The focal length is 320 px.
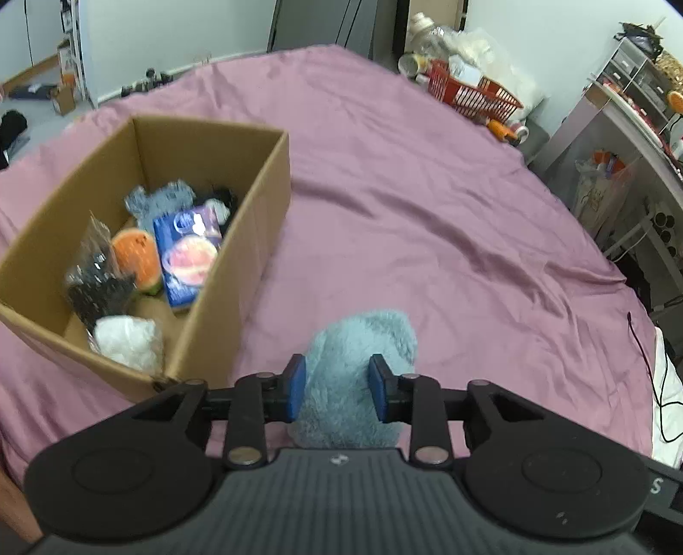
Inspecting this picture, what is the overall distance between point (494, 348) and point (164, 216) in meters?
0.297

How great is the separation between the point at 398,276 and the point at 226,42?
1.528m

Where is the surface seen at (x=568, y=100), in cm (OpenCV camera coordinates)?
(66.7, -52.7, 65.5)

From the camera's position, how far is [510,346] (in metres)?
0.268

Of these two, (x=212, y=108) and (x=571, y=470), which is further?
(x=212, y=108)

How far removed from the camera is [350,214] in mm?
303

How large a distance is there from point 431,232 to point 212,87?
0.368 meters

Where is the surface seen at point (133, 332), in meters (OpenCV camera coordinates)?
(-0.124, 0.032, 0.160)

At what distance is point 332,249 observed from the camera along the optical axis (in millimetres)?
278

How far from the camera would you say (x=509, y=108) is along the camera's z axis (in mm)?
538

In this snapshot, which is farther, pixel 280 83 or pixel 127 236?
pixel 280 83

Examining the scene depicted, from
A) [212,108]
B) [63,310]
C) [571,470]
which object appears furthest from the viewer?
[212,108]

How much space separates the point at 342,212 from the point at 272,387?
0.748ft

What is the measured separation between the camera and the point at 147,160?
244 mm

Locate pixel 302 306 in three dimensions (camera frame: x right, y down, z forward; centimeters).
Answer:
(-3.0, 2.2, 24.2)

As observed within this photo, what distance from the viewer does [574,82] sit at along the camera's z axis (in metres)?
0.605

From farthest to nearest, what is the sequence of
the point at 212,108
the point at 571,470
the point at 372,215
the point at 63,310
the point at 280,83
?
the point at 280,83 → the point at 212,108 → the point at 372,215 → the point at 63,310 → the point at 571,470

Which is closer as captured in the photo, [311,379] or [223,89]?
[311,379]

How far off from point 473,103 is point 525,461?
26.04 inches

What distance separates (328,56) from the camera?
0.524m

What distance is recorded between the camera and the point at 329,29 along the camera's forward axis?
42.09 inches

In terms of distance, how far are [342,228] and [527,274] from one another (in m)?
0.202

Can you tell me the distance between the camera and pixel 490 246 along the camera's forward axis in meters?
0.303
